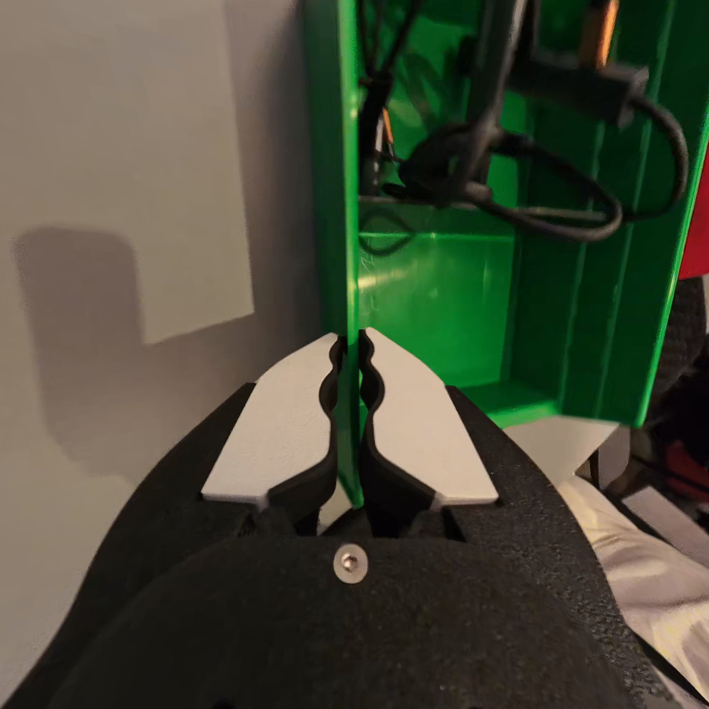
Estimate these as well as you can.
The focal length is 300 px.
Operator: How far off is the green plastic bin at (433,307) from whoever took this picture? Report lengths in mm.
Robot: 235
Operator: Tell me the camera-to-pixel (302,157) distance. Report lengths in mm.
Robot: 188
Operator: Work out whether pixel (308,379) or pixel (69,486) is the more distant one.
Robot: pixel (69,486)
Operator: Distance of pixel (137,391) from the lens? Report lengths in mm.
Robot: 183
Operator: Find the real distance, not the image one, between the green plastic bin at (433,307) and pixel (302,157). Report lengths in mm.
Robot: 137
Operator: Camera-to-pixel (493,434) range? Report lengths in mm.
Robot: 78
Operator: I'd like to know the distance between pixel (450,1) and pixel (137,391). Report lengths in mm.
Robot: 302
